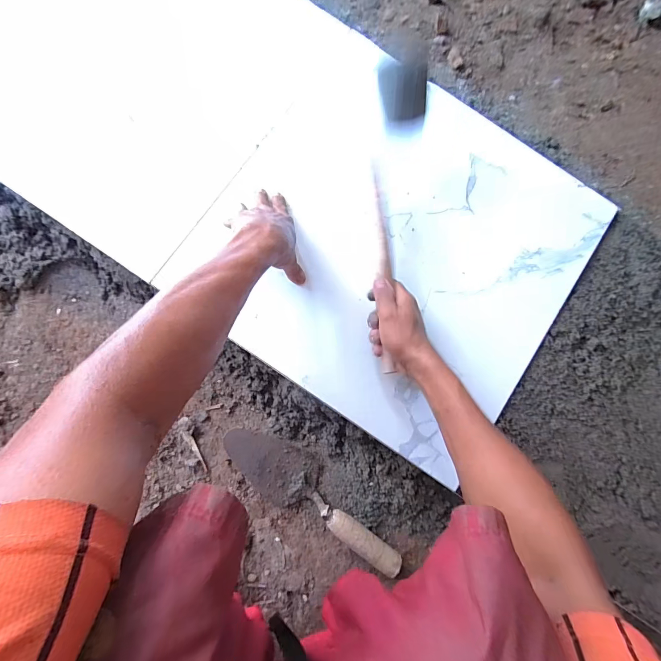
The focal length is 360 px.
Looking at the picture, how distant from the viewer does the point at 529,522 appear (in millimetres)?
299

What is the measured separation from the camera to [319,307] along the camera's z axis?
1.590 feet

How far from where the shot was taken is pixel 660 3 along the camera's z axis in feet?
2.24

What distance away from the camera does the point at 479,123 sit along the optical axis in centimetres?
53.4

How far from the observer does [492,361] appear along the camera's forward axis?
1.652 ft

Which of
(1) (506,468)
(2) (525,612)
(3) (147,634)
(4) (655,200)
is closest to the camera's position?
(3) (147,634)

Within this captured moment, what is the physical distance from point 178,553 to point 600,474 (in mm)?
570

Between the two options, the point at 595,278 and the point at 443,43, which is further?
the point at 443,43

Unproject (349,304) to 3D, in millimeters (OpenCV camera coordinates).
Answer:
(27, -35, 487)

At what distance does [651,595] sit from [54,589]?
2.295 ft

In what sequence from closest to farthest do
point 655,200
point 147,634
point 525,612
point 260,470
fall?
1. point 147,634
2. point 525,612
3. point 260,470
4. point 655,200

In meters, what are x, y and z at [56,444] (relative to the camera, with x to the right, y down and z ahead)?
(-0.130, 0.054, 0.169)

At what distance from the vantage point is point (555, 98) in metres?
0.65

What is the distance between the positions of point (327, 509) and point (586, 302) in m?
0.48

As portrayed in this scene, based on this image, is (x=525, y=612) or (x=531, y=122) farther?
(x=531, y=122)

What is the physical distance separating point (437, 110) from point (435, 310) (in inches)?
11.71

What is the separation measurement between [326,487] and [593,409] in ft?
1.33

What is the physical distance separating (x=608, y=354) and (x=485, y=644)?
1.631 ft

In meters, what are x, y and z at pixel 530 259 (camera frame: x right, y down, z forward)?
(0.299, -0.106, 0.531)

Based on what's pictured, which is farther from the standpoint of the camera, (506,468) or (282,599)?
(282,599)

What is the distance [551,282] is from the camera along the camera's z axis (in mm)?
526

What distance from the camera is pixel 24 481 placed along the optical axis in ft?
0.49

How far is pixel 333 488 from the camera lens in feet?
1.75
